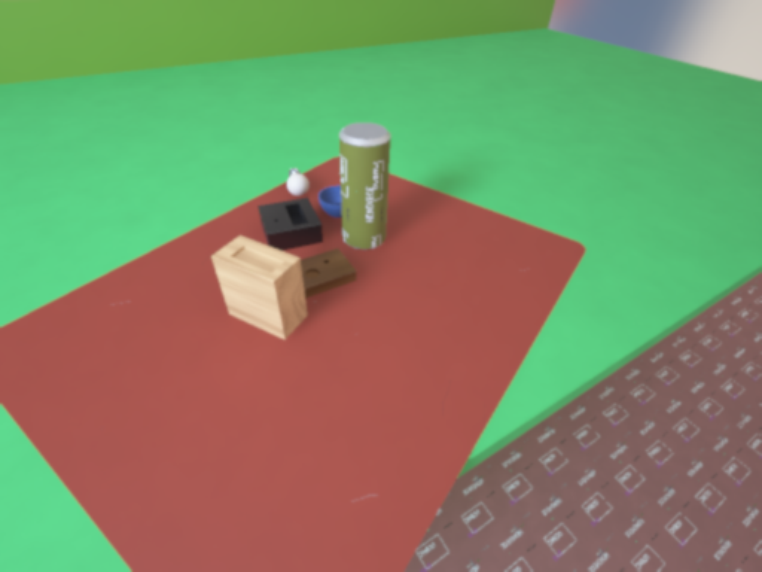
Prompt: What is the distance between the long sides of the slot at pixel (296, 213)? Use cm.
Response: 1.9

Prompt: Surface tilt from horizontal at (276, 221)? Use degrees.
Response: 0

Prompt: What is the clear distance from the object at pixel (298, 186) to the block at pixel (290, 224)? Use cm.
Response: 4.3

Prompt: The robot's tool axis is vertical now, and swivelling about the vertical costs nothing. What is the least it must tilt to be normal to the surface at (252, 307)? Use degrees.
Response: 90

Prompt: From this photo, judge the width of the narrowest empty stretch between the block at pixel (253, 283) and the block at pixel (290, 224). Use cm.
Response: 6.7

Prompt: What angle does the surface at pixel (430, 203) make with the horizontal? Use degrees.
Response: 0

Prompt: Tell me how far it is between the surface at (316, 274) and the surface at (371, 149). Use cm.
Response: 14.0

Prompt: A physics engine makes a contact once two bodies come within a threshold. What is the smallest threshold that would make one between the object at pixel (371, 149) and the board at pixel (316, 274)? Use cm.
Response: 2.1

